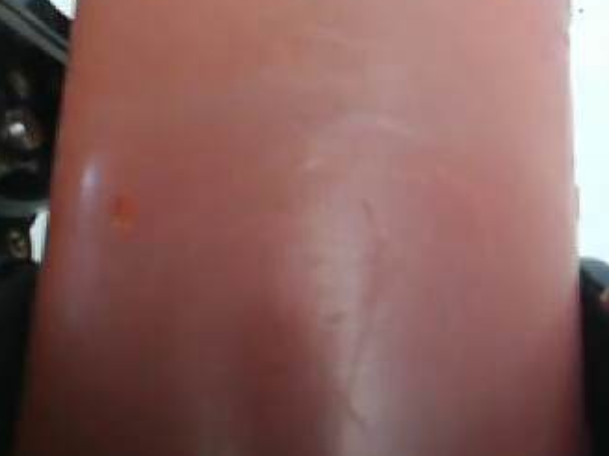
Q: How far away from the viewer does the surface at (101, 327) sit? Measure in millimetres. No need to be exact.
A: 89
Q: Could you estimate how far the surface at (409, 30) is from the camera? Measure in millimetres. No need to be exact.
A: 92
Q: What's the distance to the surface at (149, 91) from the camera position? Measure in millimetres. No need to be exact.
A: 92
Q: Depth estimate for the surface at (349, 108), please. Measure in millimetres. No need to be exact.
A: 89
